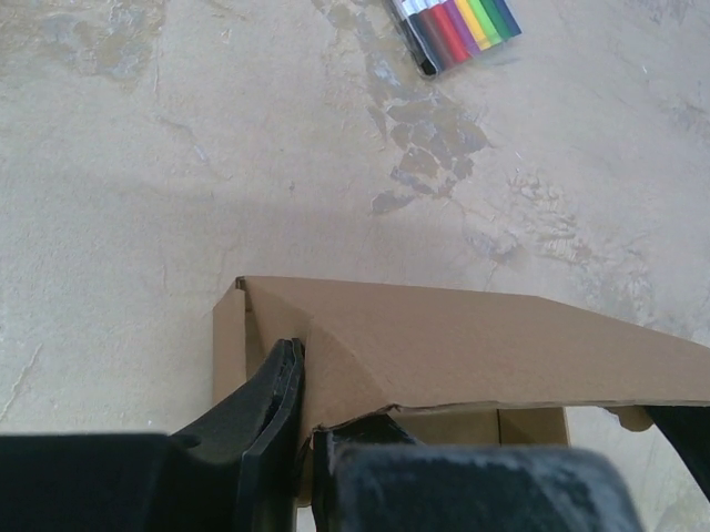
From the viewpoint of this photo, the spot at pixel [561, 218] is 37.5 cm away.
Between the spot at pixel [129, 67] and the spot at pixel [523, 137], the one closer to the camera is the spot at pixel [129, 67].
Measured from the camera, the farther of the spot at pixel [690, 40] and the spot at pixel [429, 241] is the spot at pixel [690, 40].
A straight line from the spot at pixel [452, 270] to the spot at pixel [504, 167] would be 9.5 cm long.
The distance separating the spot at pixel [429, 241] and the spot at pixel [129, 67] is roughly 19.9 cm.
